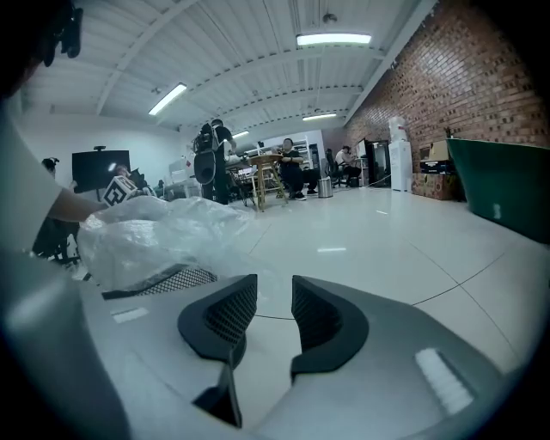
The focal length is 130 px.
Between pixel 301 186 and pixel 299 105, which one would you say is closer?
pixel 301 186

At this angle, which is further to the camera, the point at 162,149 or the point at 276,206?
the point at 162,149

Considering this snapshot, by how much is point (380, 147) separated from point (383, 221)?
2567 mm

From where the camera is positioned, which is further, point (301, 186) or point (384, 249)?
point (301, 186)

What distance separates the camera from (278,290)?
1.278ft

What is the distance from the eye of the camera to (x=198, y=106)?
2.63 metres

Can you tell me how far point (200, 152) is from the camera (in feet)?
4.88

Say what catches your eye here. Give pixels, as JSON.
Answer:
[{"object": "bag", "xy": [155, 231]}]

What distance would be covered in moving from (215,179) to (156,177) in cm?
267.0

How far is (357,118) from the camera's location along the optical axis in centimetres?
319.0

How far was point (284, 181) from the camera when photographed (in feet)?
7.43

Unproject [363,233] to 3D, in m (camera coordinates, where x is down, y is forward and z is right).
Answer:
(0.100, 0.651, 0.505)

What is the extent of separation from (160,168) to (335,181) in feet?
16.73

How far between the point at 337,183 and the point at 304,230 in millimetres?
3370

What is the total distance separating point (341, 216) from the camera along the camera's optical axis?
1019 millimetres

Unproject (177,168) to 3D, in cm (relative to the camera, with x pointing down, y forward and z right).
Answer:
(-133.4, 308.1, -275.1)

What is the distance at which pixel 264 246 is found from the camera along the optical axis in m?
0.72

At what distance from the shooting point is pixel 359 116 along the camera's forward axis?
2.99 m
